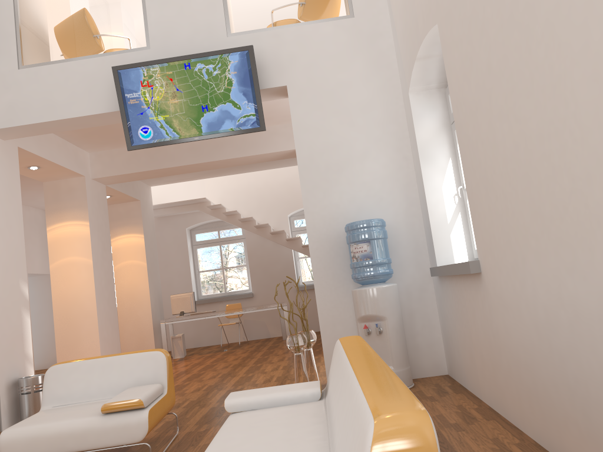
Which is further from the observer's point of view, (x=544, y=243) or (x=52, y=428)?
(x=52, y=428)

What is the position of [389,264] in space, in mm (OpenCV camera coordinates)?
(783, 343, 4645)

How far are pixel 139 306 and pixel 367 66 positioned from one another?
21.2 feet

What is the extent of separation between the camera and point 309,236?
16.6 ft

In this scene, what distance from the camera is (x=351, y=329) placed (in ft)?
16.2

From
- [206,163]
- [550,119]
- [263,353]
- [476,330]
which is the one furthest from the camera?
[263,353]

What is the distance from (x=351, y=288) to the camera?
196 inches

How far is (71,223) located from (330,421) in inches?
250

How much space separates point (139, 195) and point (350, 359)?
8.36 m

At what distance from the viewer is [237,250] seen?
13649mm

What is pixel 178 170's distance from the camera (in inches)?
314

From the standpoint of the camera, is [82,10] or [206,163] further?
[206,163]

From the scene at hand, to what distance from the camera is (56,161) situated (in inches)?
267

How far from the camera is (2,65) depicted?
17.8ft

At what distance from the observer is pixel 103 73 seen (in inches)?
211

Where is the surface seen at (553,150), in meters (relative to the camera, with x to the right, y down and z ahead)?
(1.02, -0.30, 2.11)

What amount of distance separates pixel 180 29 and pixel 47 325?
27.3ft

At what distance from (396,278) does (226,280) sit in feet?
29.9

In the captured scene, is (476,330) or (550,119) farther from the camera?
(476,330)

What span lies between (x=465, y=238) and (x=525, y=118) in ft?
8.05

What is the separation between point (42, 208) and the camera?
11.2m

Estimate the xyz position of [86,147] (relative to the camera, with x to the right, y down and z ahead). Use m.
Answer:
(-3.11, -1.14, 7.55)

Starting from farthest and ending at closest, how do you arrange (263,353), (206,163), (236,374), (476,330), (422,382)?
(263,353)
(206,163)
(236,374)
(422,382)
(476,330)
